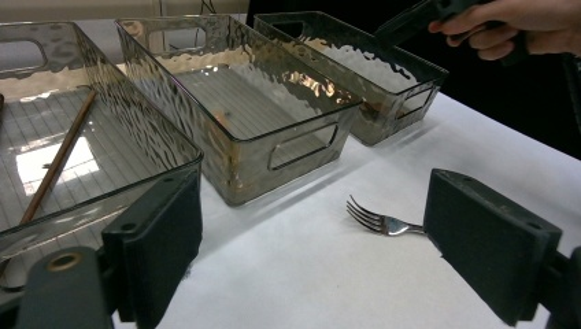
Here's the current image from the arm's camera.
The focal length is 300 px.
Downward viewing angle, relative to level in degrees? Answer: 41
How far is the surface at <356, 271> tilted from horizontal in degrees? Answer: 0
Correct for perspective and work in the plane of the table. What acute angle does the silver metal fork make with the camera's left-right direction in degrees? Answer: 22
